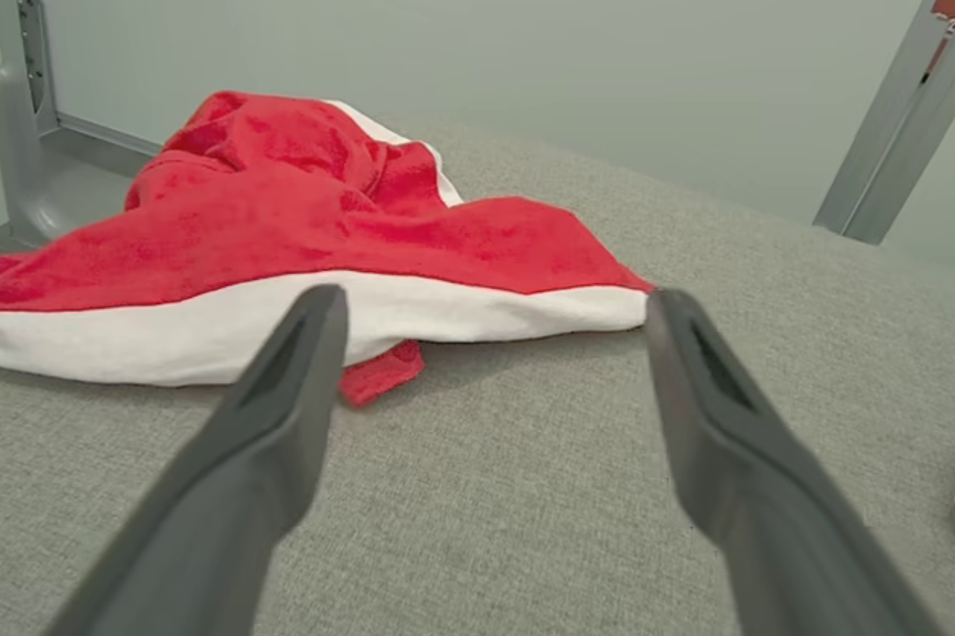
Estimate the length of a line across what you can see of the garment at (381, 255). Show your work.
Real size ≈ 23.6 cm
Edges: (78, 229), (640, 278)
Size in pixels = √((640 - 78)² + (278 - 229)²) = 564 px
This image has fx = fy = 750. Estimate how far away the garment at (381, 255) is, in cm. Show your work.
Depth = focal length · real size / size in pixels = 750 · 23.6 / 564 = 31.4 cm
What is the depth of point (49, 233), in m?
0.79
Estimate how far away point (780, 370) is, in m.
0.33
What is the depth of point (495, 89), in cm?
82.9
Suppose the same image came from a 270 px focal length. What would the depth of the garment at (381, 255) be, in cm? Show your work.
Depth = focal length · real size / size in pixels = 270 · 23.6 / 564 = 11.3 cm
